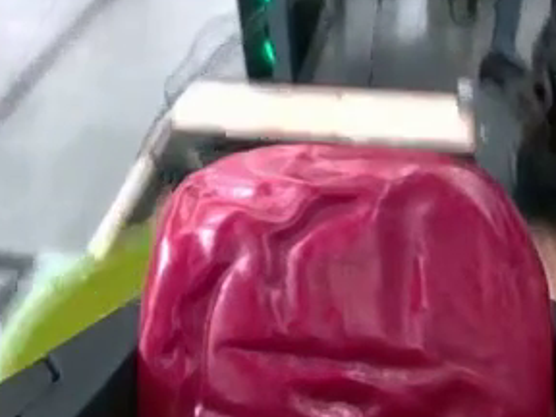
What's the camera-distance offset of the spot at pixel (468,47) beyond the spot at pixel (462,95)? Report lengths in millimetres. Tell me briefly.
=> 1639 millimetres.
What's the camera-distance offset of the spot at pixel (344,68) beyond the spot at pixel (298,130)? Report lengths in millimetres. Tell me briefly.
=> 1622 millimetres.
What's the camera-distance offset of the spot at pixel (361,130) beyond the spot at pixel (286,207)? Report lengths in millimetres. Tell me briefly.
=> 618 millimetres.
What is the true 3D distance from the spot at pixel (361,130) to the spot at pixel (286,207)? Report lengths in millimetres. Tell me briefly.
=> Just about 631 millimetres.
